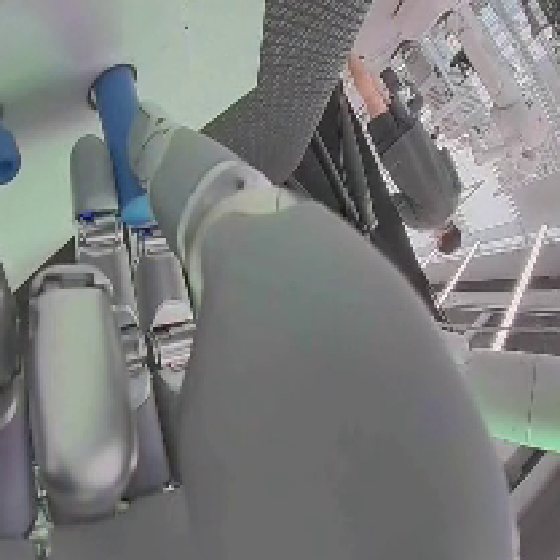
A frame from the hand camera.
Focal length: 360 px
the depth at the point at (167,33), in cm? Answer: The point at (167,33) sits about 12.9 cm away.
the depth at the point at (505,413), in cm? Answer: The point at (505,413) sits about 36.4 cm away.
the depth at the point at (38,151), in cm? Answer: The point at (38,151) sits about 12.1 cm away.
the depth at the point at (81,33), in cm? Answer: The point at (81,33) sits about 9.4 cm away.
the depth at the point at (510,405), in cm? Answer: The point at (510,405) sits about 36.1 cm away.
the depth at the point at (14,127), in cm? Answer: The point at (14,127) sits about 10.0 cm away.
